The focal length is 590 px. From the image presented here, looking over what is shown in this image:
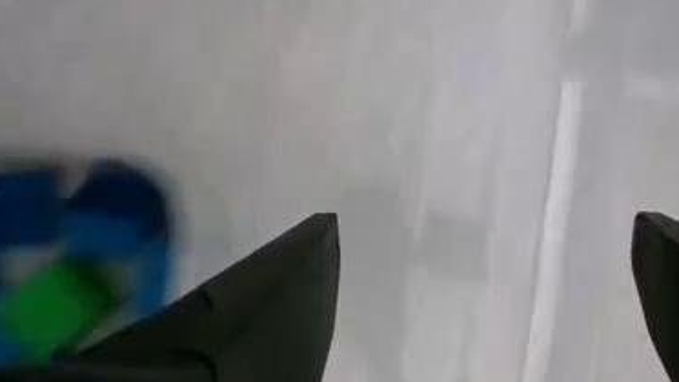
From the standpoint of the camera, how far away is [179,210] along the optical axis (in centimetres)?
29.0

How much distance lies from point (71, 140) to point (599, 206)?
0.25 m

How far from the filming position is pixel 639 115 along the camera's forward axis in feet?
0.93

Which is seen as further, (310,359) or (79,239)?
(79,239)

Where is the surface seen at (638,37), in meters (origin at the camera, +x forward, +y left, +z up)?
(0.285, -0.153, 0.079)

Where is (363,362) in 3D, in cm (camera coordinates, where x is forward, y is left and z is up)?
(28.4, -1.2, -7.9)

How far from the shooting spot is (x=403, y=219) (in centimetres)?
28.6

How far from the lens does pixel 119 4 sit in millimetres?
296

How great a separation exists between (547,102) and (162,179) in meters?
0.19

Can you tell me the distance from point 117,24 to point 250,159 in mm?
90

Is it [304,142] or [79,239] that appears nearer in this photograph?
[79,239]

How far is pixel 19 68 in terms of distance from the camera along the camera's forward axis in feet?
0.97

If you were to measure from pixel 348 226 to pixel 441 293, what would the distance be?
0.05m

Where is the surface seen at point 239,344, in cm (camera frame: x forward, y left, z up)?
(6.8, 1.0, -1.6)

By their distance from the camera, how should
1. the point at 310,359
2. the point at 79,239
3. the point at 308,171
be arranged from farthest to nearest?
the point at 308,171 → the point at 79,239 → the point at 310,359

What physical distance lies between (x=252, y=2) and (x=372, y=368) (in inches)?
7.22

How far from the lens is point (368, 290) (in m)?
0.28

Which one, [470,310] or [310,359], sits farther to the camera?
[470,310]

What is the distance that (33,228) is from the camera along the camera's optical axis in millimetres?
267

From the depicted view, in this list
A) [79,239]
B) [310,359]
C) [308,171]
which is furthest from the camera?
[308,171]

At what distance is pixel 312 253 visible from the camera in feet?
0.30

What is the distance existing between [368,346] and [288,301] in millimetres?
212

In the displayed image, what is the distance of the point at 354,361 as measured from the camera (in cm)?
28.4
